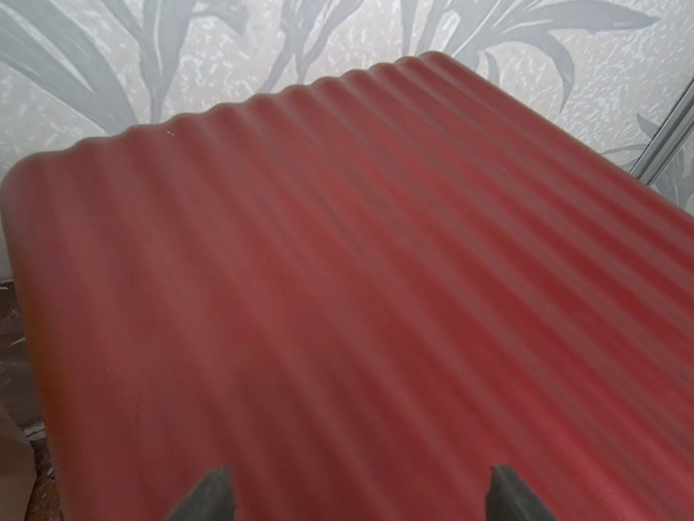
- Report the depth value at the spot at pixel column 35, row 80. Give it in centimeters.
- The spot at pixel column 35, row 80 sits about 37.6 centimeters away.
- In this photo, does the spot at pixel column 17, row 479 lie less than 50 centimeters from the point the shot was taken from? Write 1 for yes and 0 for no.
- 1
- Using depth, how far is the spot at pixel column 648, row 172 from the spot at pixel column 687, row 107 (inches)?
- It's about 4.5 inches.
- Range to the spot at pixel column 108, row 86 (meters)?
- Looks like 0.396 meters.
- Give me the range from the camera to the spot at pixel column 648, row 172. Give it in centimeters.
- That's 70.3 centimeters.
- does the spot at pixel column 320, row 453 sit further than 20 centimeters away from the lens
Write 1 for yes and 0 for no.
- 0
